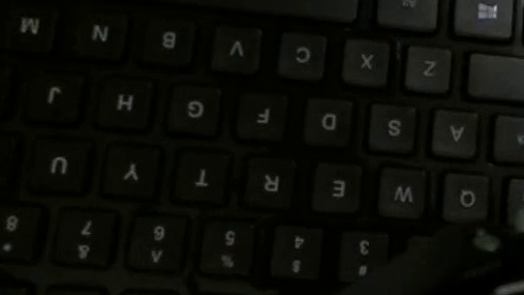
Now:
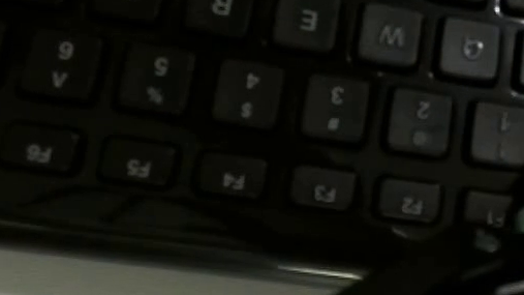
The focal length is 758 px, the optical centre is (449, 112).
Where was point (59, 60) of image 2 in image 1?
[155, 241]
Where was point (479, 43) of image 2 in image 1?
[472, 193]
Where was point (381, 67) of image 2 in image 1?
[397, 221]
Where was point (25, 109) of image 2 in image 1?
[133, 278]
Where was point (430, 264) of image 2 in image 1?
on the gripper
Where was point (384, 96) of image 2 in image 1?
[401, 242]
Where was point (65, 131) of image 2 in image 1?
out of view
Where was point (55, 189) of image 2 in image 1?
out of view
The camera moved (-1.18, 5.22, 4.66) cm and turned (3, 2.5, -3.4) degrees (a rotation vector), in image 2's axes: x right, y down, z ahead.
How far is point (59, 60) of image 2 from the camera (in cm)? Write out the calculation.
In image 1: (155, 241)
Lens distortion: small
Corrected for the turn = (155, 241) rotated by (-3, -2.5, 3.4) degrees = (105, 266)
Disparity in y = 266 - 60 = 206 px
Pixels from centre = 266 - 112 = 154 px
Depth = (focal length × move down - pixels from centre × move ahead) / disparity = (758 × 5.22 - 154 × 4.66) / 206 = (3956.76 - 717.64) / 206 = 3239.12 / 206 = 15.7 cm
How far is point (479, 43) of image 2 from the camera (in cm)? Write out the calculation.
In image 1: (472, 193)
Lens distortion: small
Corrected for the turn = (472, 193) rotated by (-3, -2.5, 3.4) degrees = (433, 234)
Disparity in y = 234 - 43 = 191 px
Pixels from centre = 234 - 112 = 122 px
Depth = (focal length × move down - pixels from centre × move ahead) / disparity = (758 × 5.22 - 122 × 4.66) / 191 = (3956.76 - 568.52) / 191 = 3388.24 / 191 = 17.7 cm
